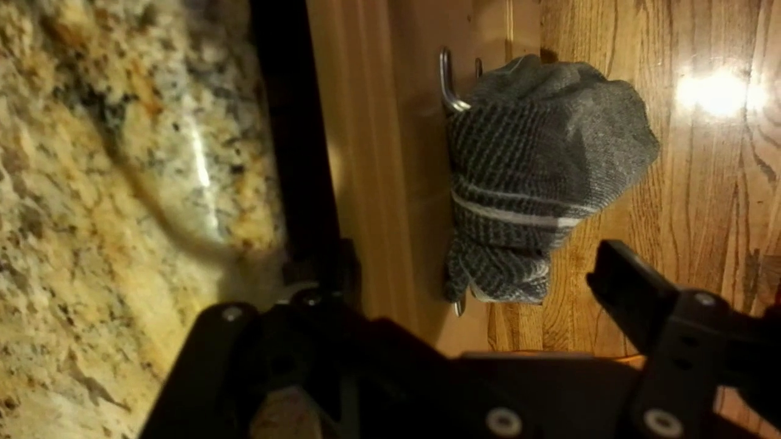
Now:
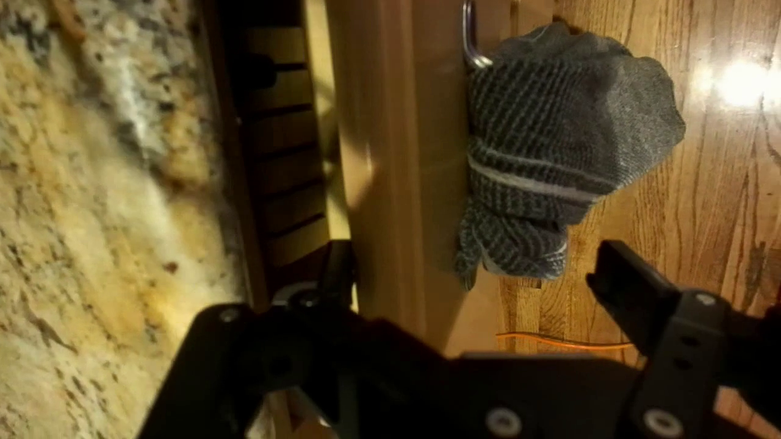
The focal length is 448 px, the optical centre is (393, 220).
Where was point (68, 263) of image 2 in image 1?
[127, 322]
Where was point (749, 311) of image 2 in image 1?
[749, 314]
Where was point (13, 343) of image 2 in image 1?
[54, 402]
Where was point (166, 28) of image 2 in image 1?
[237, 95]
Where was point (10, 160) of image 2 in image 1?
[69, 223]
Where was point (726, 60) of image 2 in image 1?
[708, 75]
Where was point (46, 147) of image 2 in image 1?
[111, 211]
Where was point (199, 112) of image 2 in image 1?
[265, 171]
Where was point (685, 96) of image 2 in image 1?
[671, 111]
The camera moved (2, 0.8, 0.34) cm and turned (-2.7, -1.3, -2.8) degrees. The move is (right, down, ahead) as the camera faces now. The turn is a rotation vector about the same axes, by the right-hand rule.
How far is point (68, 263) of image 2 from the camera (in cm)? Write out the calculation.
Match in image 1: (127, 322)
Lens distortion: small
Corrected for the turn = (127, 322) rotated by (2.7, 1.3, 2.8) degrees = (139, 286)
Shift in x = 139 - 68 = 71 px
Pixels from centre = 139 - 393 = -254 px
Depth = (focal length × move right - pixels from centre × move ahead) / shift = (448 × 2 - (-254) × 0.34) / 71 = (896 - (-86.36)) / 71 = 982.36 / 71 = 13.8 cm
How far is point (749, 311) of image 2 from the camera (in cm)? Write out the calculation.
Match in image 1: (749, 314)
Lens distortion: small
Corrected for the turn = (749, 314) rotated by (2.7, 1.3, 2.8) degrees = (758, 311)
Shift in x = 758 - 749 = 9 px, too small to triangulate
Estimated depth ≈ 87.8 cm
